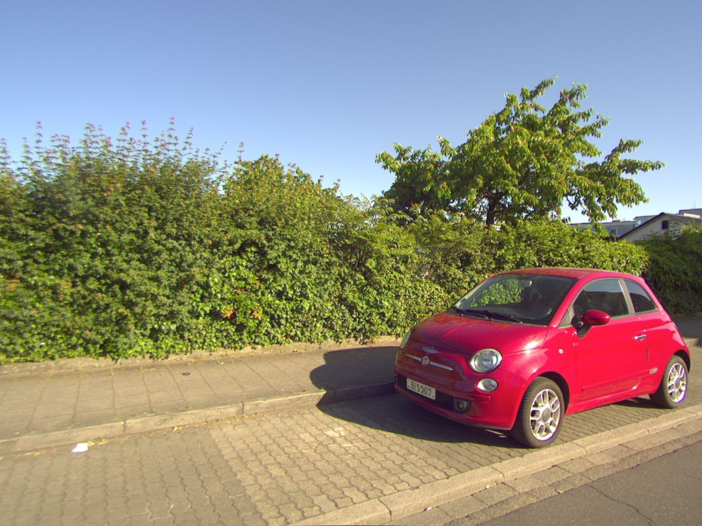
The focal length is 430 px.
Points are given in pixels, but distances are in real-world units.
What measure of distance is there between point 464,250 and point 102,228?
6.37 metres

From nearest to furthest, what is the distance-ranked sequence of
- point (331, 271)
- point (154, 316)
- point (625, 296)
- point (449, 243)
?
point (625, 296) → point (154, 316) → point (331, 271) → point (449, 243)

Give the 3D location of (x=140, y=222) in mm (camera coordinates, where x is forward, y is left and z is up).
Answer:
(5447, 2636, 492)

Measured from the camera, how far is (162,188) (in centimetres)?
565

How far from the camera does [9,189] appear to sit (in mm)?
4856

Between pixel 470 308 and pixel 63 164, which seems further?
pixel 63 164

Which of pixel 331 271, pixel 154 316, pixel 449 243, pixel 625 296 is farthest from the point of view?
pixel 449 243

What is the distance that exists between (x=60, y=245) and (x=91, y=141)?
4.89 ft

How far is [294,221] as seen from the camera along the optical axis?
6517 millimetres

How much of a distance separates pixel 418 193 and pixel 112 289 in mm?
8501

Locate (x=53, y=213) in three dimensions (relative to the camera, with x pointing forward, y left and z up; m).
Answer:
(5.22, 3.55, 0.57)

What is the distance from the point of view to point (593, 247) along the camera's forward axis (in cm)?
974

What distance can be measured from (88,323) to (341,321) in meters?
3.48

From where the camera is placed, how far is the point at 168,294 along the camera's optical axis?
5.56 m

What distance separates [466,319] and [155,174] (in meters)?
4.12

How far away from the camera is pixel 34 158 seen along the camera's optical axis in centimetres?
522

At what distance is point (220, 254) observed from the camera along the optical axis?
239 inches

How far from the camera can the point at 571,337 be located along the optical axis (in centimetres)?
389

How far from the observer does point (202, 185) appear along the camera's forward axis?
5709 mm

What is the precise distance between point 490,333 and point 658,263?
10.4m

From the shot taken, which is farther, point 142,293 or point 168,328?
point 168,328

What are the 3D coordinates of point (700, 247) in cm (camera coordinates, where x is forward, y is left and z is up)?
(1272, -1042, 46)

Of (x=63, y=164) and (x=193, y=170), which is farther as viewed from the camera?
(x=193, y=170)
